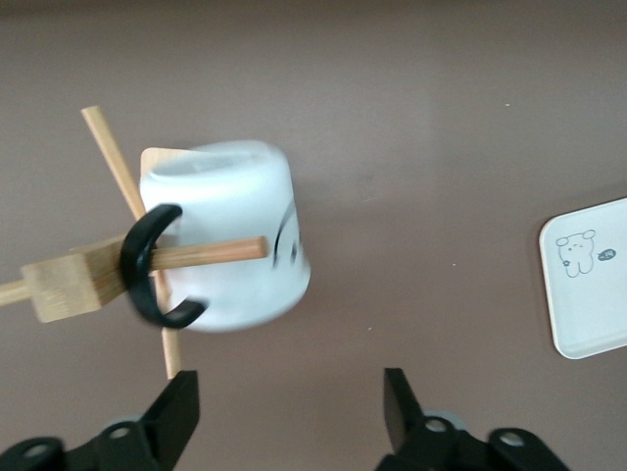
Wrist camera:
Is distance camera to pixel 414,218 smaller than 0.3 meters?
No
Is distance camera to pixel 80,359 smaller than 1.2 meters?
Yes
Is distance camera to pixel 140,428 smaller than 0.08 meters?
No
Is distance camera to pixel 197,188 smaller than 0.091 meters?
No
Is distance camera to pixel 306,219 smaller than 1 meter?
Yes
Is distance camera to pixel 260,358 smaller than 0.22 meters?
No
How far back from the lens is pixel 354,368 in metres? Just the number.
0.533
I need the actual distance from pixel 354,368 to pixel 80,359, not the on-screen one. Measure in metres. Just the number.
0.366
